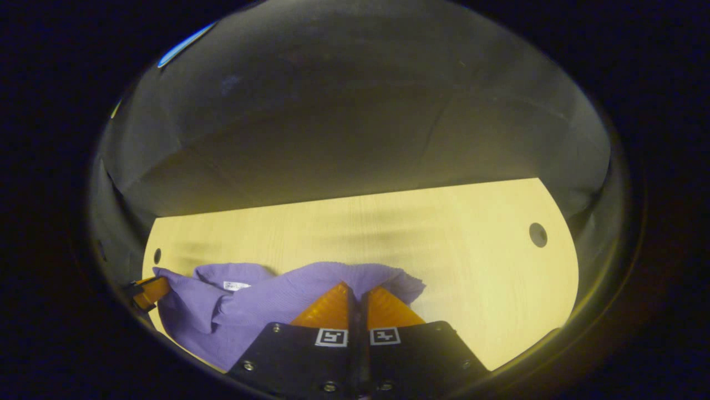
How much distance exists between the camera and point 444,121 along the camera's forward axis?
16.6cm

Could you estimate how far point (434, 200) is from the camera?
10.79 inches

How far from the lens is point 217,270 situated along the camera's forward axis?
20.6cm

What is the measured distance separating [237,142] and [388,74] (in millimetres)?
183

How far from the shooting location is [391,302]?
102 mm

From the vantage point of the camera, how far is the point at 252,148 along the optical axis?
0.178 meters

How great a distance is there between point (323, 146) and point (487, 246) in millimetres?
279

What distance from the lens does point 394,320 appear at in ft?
0.262

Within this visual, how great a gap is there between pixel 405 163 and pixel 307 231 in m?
0.182

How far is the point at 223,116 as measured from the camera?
0.129 meters

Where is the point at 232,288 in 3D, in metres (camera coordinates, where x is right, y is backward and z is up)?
(-0.186, -0.192, -0.143)

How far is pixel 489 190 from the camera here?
0.897 ft

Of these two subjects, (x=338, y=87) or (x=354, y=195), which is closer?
(x=338, y=87)

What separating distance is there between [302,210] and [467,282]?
28.2 cm

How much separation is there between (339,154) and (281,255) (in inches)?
7.21

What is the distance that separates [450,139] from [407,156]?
0.064 m

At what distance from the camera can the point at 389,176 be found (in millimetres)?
252

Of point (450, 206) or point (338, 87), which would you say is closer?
point (338, 87)

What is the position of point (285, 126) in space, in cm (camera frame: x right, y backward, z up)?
(-7.4, -16.0, 9.3)

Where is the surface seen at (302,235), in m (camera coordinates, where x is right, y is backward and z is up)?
(-0.082, -0.258, -0.054)

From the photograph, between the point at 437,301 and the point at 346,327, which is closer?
the point at 346,327

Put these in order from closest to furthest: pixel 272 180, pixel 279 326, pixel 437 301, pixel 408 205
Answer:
pixel 279 326, pixel 437 301, pixel 272 180, pixel 408 205

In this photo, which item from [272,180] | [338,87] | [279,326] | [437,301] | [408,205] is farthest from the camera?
[408,205]
